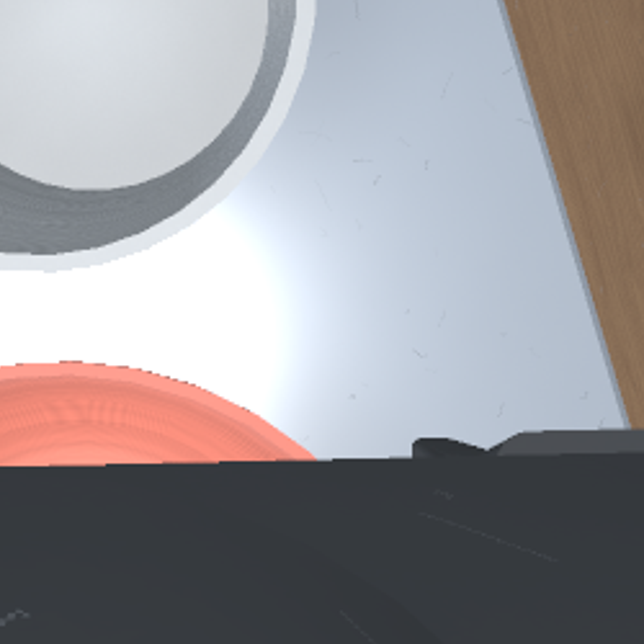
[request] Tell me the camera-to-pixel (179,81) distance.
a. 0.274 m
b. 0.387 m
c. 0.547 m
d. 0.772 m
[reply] a
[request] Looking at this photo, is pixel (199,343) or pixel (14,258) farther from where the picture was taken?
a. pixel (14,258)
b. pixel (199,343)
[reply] b
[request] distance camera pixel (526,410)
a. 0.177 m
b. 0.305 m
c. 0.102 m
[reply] b
